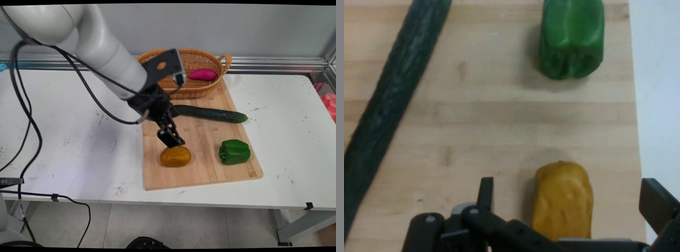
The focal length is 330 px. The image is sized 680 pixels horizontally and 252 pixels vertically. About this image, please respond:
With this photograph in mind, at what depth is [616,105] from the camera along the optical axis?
0.343 meters

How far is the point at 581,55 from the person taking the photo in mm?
313

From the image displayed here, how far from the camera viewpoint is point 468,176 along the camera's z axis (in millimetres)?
333

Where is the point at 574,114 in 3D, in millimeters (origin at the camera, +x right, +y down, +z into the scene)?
(65, -12, 343)

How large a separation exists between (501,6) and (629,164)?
0.725 feet

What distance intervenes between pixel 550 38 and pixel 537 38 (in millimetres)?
65

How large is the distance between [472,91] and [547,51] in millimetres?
93

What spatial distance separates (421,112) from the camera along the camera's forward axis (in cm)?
35.3

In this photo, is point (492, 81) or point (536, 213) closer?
point (536, 213)

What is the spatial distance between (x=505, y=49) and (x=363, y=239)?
0.243 m

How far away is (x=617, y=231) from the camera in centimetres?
31.2

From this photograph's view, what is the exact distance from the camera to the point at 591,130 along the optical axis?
1.108ft

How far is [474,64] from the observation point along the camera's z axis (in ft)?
1.193

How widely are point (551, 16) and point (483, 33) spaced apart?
0.314 feet

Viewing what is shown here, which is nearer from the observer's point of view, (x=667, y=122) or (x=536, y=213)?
(x=536, y=213)

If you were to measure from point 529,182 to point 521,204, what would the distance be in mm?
23

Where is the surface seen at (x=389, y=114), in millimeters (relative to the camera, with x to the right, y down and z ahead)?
(-120, -12, 325)

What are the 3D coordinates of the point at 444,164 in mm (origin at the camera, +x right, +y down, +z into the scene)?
(-70, 40, 337)

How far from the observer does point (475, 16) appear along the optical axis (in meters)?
0.376

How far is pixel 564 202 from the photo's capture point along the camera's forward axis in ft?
0.894

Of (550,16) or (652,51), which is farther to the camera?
(652,51)
